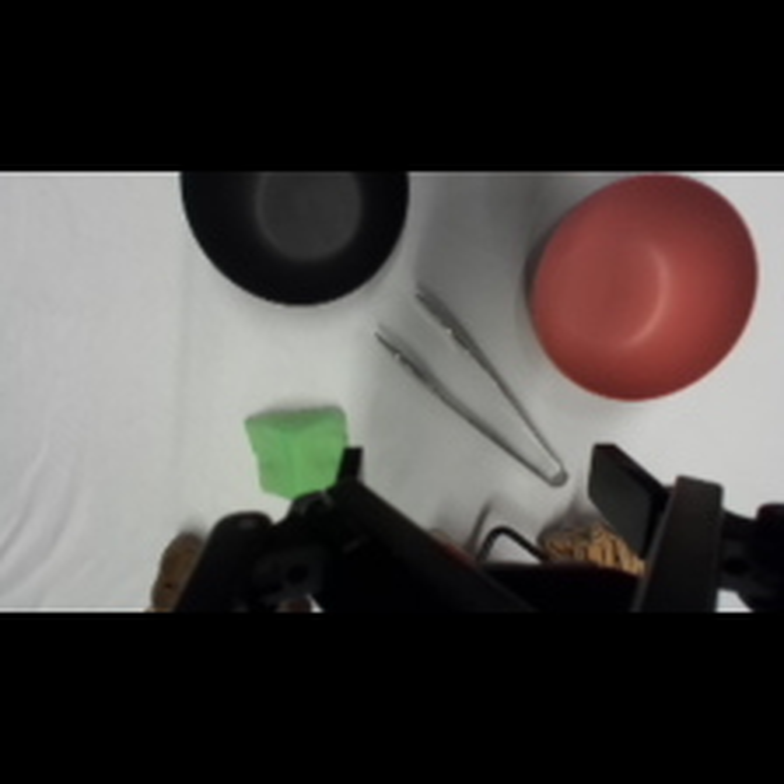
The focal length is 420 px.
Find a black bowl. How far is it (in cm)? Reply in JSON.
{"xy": [295, 229], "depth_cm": 38.6}
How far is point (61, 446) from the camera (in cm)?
43.6
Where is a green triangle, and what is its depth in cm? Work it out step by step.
Position in the image: (295, 449)
Opposite edges: (258, 458), (347, 443)
Size in pixels = sqrt((347 - 258)**2 + (458 - 443)**2) = 90 px
Physical size ~ 8.8 cm
Distance = focal length * physical size / size in pixels = 420 * 8.8 / 90 = 41.1 cm
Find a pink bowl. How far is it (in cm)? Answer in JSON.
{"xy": [645, 285], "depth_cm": 38.4}
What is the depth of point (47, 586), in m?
0.472
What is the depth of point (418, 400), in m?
0.418
